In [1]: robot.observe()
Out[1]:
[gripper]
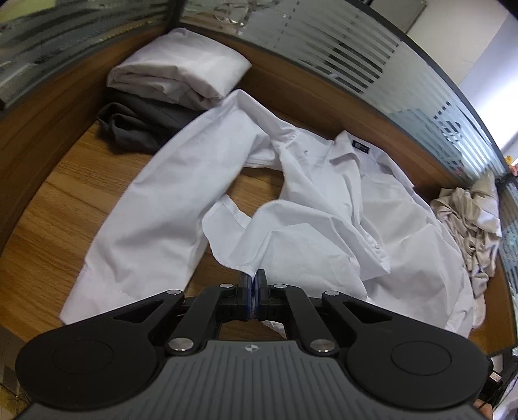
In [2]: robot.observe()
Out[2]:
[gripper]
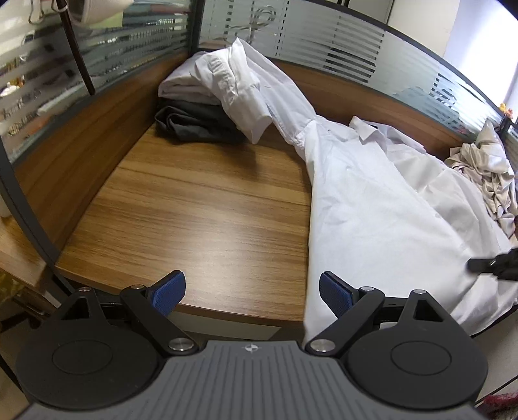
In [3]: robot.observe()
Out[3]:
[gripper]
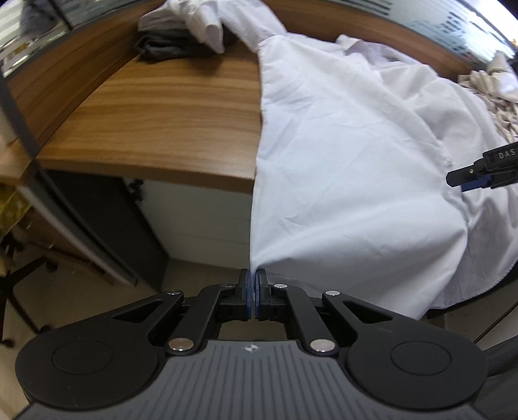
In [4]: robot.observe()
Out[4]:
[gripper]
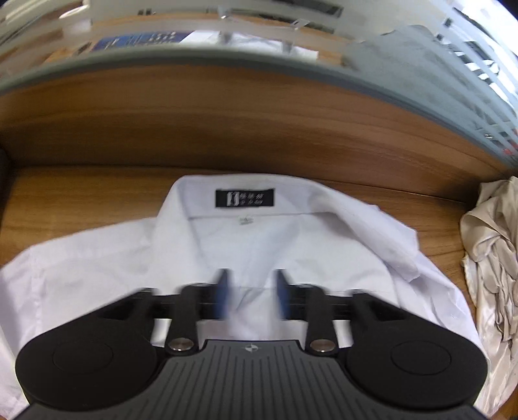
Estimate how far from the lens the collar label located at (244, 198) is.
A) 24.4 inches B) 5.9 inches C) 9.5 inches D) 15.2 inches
C
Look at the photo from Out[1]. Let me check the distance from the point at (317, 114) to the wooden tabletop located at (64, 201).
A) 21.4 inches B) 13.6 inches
A
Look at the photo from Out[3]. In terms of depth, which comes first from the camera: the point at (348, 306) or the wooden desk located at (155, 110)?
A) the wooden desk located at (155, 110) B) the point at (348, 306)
B
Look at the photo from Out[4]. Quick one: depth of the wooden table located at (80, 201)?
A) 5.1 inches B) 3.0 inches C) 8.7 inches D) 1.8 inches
C
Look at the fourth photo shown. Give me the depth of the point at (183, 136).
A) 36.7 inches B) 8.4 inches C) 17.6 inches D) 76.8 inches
B
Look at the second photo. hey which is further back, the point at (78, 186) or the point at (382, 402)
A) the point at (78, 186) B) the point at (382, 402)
A
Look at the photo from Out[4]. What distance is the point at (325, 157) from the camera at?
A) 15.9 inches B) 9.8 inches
B
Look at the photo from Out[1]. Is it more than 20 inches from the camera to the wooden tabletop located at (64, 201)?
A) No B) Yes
A
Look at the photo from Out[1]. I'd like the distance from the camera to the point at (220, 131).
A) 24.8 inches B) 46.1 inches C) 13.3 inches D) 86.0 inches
C
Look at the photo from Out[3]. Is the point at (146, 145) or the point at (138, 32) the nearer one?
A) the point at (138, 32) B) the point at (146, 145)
B
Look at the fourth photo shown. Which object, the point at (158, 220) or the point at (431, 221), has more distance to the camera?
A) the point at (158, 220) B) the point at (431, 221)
B
